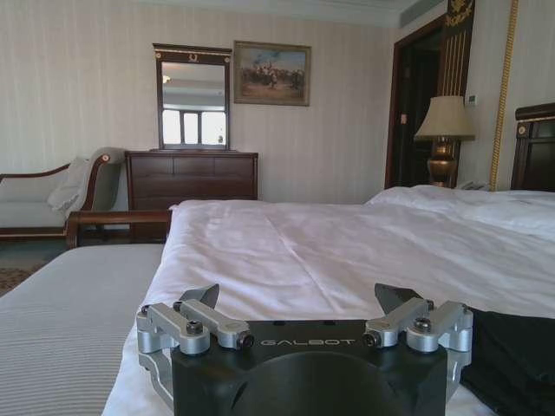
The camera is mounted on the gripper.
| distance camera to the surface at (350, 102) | 376 centimetres. |
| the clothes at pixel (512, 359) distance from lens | 40 centimetres. |
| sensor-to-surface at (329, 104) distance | 371 centimetres. |
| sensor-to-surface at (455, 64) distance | 279 centimetres. |
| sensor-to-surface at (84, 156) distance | 329 centimetres. |
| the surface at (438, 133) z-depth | 252 centimetres. |
